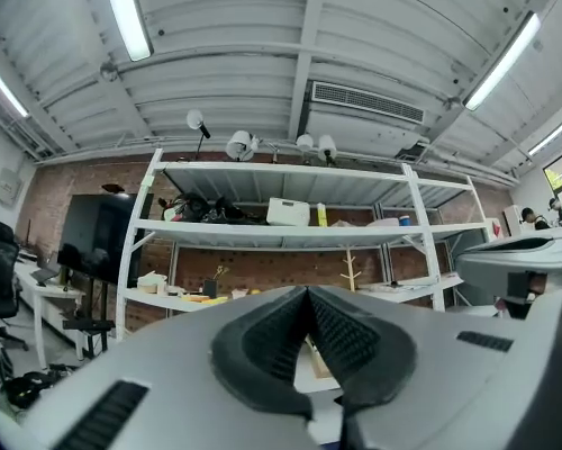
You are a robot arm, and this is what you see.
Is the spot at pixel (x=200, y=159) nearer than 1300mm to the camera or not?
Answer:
No
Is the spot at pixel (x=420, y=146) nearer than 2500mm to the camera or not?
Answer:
Yes
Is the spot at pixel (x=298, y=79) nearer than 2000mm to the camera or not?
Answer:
Yes
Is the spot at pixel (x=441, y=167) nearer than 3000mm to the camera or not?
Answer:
Yes
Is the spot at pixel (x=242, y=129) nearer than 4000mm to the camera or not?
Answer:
Yes
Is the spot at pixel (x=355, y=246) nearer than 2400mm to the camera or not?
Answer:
Yes
